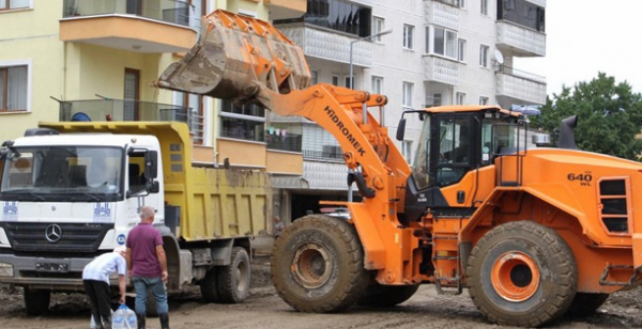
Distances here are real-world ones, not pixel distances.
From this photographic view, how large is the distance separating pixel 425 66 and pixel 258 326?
120 feet

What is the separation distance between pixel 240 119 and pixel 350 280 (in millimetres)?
16920

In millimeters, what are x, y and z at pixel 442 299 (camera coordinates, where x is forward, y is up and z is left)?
(21820, -2673, -2398)

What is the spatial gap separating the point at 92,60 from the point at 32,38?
5.71 ft

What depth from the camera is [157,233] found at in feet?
49.5

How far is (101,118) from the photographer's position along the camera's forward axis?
1131 inches

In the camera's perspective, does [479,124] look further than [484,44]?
No

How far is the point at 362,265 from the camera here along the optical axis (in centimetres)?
1785

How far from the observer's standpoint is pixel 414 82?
51.2 m

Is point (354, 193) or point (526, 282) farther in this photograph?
point (354, 193)

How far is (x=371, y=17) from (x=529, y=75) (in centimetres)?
1538

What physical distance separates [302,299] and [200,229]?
2.28m

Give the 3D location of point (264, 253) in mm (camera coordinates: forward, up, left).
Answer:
(31333, -2532, 1592)

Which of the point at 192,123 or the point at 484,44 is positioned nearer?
the point at 192,123

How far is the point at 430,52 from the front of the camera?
170 ft

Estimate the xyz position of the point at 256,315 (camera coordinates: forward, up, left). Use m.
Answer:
(18.08, -2.48, 1.06)

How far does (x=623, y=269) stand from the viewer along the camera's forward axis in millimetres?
15979

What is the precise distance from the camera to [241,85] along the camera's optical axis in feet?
59.6

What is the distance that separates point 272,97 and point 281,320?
384 centimetres

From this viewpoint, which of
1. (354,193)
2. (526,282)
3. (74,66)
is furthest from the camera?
(354,193)

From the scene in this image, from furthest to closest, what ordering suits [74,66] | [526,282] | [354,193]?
[354,193] → [74,66] → [526,282]

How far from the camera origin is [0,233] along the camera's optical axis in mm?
16992

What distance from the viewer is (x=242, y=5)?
119 feet
